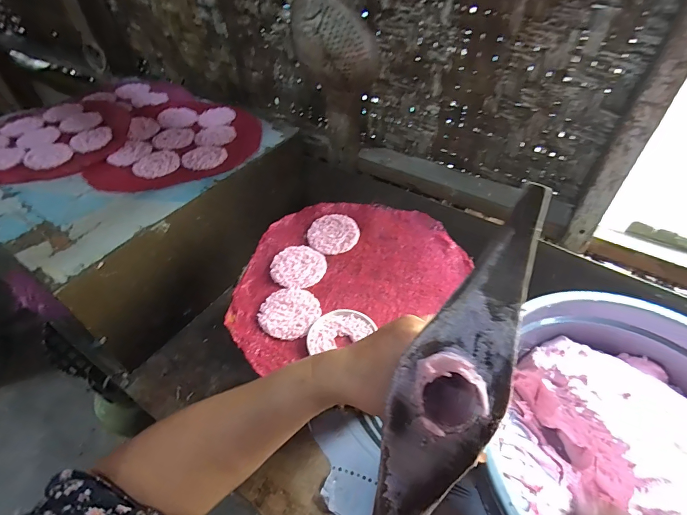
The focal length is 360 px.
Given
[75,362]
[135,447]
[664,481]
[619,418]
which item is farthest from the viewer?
[75,362]

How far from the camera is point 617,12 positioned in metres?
0.533

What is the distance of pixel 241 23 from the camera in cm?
89.3

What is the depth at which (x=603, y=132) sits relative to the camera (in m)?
0.618

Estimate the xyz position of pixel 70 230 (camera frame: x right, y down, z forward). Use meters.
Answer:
(-0.424, -0.042, 0.564)

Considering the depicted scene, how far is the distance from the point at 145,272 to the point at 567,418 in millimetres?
692

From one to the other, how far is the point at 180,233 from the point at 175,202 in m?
0.052

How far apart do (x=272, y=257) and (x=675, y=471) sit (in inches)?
23.50

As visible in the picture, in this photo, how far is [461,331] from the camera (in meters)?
0.219

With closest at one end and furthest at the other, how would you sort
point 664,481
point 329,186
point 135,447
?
point 135,447, point 664,481, point 329,186

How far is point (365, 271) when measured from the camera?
54.5cm

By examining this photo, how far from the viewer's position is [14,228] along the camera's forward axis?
57.4cm

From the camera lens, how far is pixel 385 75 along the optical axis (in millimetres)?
803

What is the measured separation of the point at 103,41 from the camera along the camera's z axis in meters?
1.151

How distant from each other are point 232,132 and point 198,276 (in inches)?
12.20

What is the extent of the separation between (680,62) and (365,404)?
23.04 inches

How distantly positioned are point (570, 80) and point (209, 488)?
763 millimetres

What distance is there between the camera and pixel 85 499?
23.4cm

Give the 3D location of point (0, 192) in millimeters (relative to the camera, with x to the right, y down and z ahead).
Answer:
(-591, -112, 626)

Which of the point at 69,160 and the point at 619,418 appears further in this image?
the point at 69,160

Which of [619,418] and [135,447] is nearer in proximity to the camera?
[135,447]

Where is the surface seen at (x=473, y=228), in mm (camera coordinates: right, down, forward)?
(322, -72, 900)

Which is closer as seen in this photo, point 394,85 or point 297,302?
point 297,302
